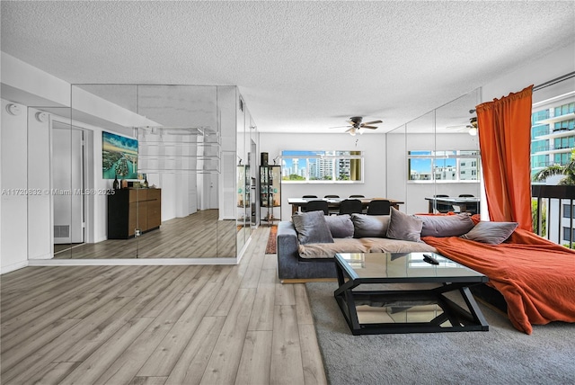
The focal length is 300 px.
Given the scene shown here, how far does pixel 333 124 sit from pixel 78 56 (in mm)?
5347

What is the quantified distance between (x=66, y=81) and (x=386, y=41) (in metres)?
4.20

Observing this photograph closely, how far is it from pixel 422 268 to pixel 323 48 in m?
2.42

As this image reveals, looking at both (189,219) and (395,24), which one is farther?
(189,219)

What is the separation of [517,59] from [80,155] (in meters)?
6.10

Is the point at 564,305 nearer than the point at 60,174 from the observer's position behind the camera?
Yes

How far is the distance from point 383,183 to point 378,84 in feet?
15.5

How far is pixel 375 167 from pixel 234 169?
5.36m

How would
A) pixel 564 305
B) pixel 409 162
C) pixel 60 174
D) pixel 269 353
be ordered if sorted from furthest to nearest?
1. pixel 409 162
2. pixel 60 174
3. pixel 564 305
4. pixel 269 353

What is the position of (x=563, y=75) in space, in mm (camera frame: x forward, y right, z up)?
(3227, 2966, 1259)

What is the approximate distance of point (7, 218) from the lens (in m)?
3.85

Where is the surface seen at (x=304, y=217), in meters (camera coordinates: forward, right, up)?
(4.02, 0.22, -0.33)

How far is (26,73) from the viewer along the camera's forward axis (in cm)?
353

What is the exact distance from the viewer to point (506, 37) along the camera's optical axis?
2.97m

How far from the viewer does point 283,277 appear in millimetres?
3510

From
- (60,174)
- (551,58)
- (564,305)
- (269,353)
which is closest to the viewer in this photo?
(269,353)

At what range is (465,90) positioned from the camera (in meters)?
4.74

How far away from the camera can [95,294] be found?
124 inches

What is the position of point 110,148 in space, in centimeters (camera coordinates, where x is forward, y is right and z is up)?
(459, -270, 67)

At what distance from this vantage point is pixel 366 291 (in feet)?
9.74

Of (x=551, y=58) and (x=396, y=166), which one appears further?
(x=396, y=166)

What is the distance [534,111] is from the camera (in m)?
3.87

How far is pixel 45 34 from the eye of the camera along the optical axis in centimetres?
288
